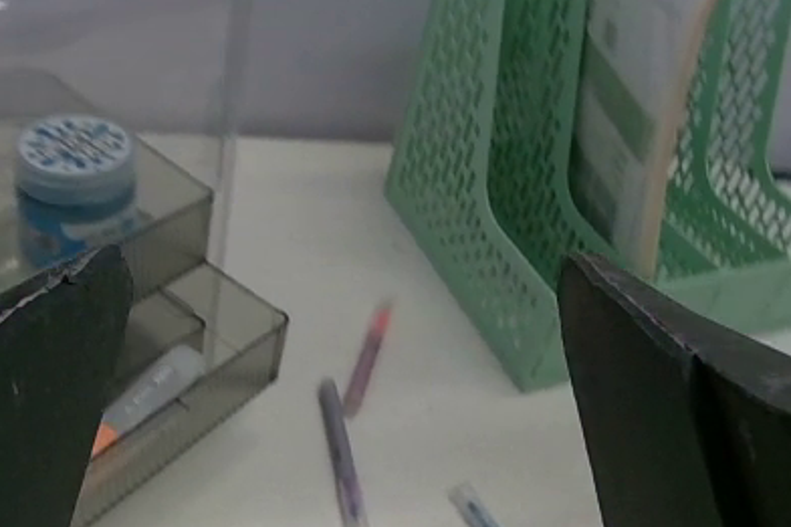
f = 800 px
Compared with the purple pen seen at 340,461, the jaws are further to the right in the image.
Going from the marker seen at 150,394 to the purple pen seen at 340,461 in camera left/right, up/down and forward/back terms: 10.4 cm right, 5.8 cm down and 5.9 cm forward.
